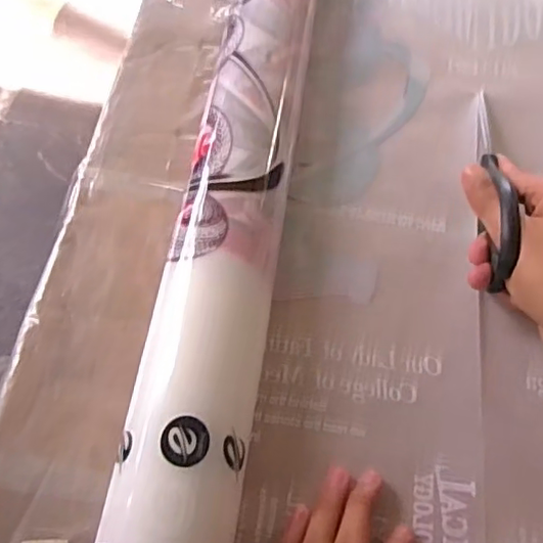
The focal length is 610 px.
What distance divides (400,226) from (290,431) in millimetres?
163

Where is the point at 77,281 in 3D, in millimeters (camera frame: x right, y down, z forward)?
(-126, 7, 394)

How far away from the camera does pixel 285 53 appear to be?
0.44 m

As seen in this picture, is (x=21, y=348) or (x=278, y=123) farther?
(x=278, y=123)

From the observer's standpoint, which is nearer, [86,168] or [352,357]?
[352,357]

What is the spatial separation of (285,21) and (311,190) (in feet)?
0.43

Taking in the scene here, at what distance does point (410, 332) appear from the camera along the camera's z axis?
15.32 inches

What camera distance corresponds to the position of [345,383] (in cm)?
37.3

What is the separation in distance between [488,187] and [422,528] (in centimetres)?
20.7

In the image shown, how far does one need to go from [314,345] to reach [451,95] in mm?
241

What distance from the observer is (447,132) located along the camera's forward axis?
1.523ft

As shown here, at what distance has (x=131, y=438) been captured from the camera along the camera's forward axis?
0.32 metres

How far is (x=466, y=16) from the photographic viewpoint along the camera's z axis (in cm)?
52.1

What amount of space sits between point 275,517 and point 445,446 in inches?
4.24

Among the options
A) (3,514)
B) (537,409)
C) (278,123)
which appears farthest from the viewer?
(278,123)

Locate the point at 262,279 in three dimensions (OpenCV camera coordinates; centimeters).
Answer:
(-0.5, 0.5, 36.8)

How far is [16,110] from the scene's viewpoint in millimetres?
1481

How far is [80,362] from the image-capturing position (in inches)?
14.63

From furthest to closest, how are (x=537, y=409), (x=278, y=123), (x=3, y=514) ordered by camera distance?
(x=278, y=123) → (x=537, y=409) → (x=3, y=514)

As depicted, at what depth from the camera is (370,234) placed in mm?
421

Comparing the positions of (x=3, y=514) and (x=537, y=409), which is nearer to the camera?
(x=3, y=514)

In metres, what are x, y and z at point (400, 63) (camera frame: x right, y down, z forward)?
(0.105, -0.170, 0.496)

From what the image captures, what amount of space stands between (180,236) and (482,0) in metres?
0.36
